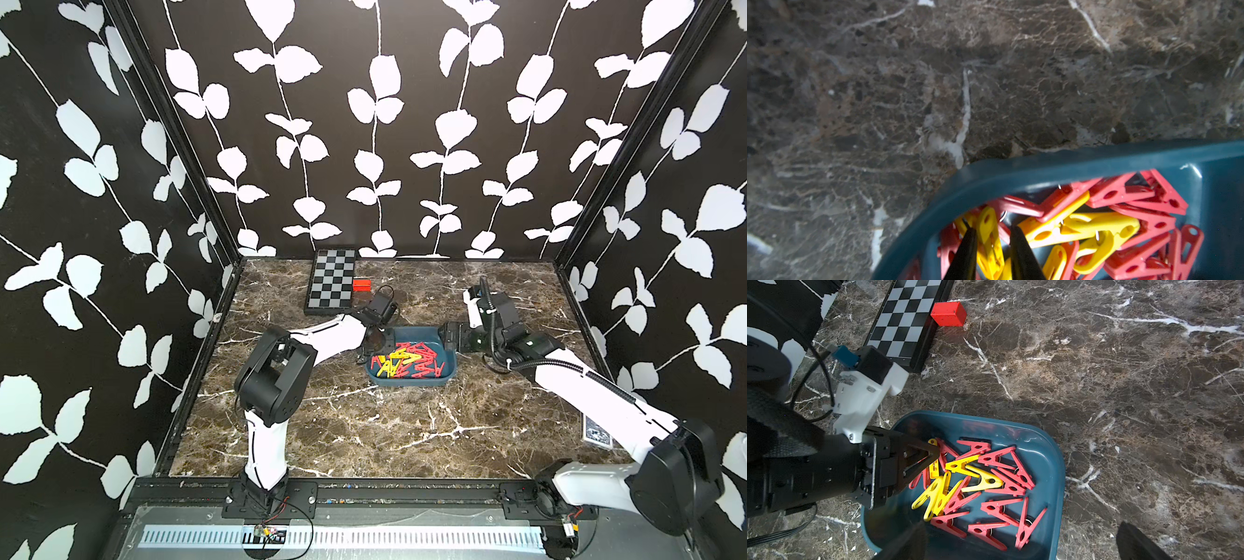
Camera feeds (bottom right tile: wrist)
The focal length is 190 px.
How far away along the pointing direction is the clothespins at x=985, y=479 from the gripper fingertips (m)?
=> about 0.144 m
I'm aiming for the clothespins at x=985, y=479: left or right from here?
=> left
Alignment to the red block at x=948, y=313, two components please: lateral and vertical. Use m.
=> left by 0.137 m, up by 0.095 m
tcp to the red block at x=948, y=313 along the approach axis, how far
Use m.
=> about 0.346 m
